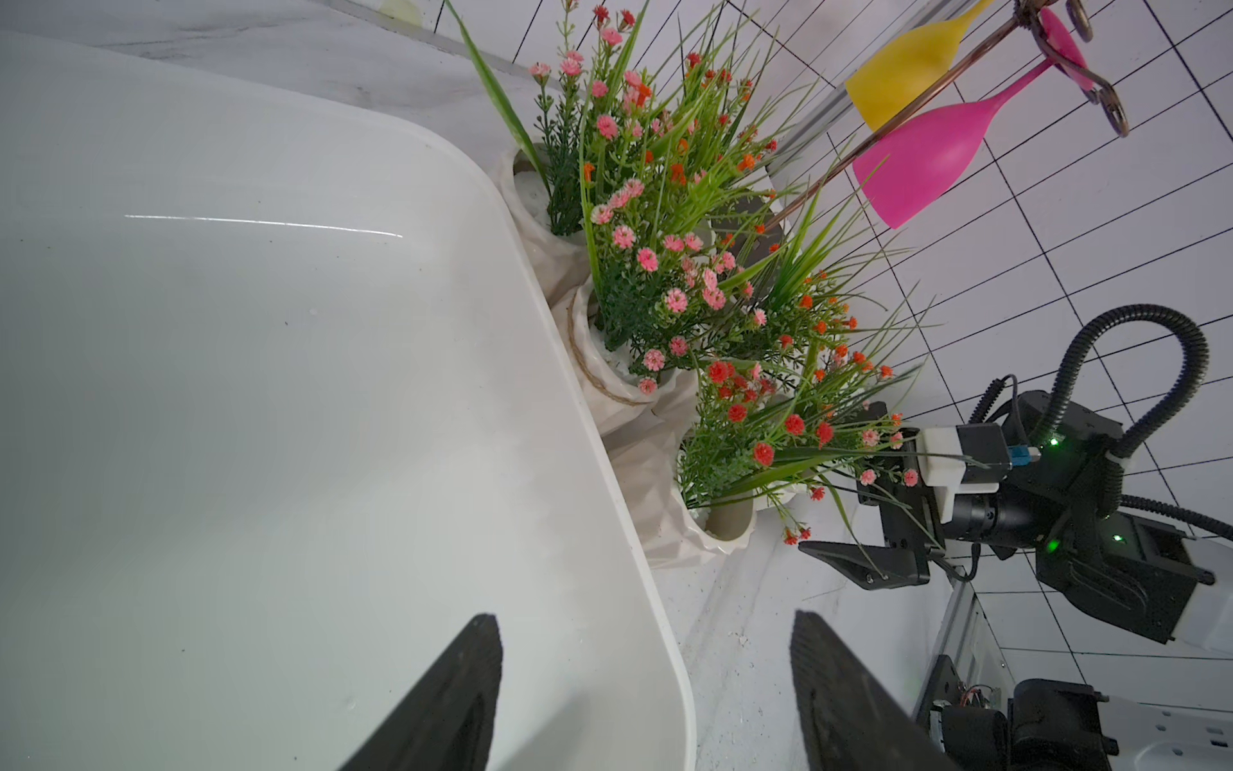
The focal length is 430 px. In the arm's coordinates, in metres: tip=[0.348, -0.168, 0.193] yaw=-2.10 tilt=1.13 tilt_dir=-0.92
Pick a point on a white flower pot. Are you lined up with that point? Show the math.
White flower pot: at (559, 255)
Going straight down, the gripper lands at: (416, 643)
Gap right in the image: about 0.017 m
Gap up in the image: about 0.192 m
Image right, in the arm's axes = (cos(yaw), sin(yaw)) = (cos(-2.10), sin(-2.10)) = (-0.505, -0.863)
Image up, in the arm's axes = (-sin(yaw), cos(yaw)) = (0.863, -0.505)
Move = gap right * image right + gap up * image up = 0.017 * (-0.505, -0.863) + 0.192 * (0.863, -0.505) = (0.157, -0.112) m
Goal = tip + move = (0.348, -0.168) + (0.157, -0.112) = (0.505, -0.280) m
Length of the move = sqrt(0.157^2 + (-0.112)^2) = 0.193 m
Lined up (within 0.02 m)? 0.193 >= 0.02, so no
